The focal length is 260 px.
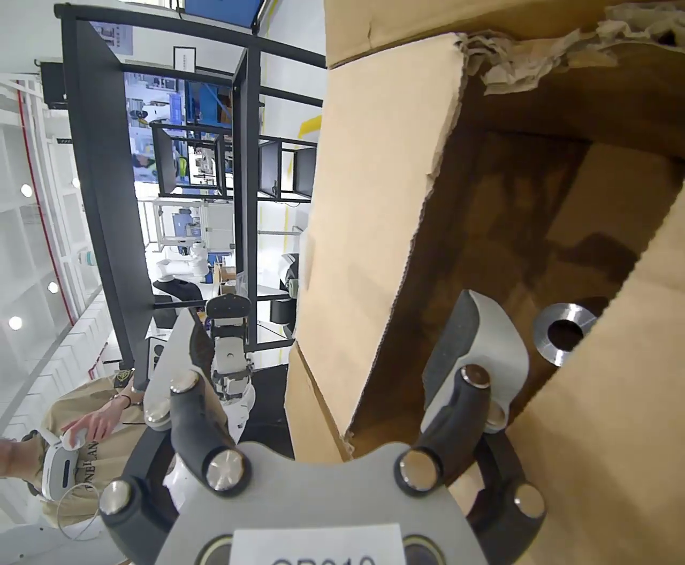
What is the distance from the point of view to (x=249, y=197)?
598 mm

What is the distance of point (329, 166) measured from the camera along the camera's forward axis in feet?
0.575

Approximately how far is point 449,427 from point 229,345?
13.79 inches

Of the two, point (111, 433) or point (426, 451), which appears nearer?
point (426, 451)

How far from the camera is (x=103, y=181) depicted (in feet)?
1.740

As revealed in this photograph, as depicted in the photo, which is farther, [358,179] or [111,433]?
[111,433]

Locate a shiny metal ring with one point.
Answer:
(562, 330)

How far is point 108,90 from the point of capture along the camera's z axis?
1.798 ft

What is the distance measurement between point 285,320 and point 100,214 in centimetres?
102.8

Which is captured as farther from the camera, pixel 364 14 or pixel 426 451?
pixel 364 14

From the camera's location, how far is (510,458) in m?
0.072

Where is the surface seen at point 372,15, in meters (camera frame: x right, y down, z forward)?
(0.017, -0.115, 0.104)

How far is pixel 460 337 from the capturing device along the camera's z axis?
85 mm

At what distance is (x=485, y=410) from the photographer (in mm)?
68

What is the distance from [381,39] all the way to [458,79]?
5.0 cm

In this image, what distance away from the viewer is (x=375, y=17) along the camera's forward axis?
0.104 meters

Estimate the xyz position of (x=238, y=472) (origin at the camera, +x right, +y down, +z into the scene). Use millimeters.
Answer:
(-20, 41, 54)

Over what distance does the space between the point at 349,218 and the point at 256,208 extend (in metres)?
0.507
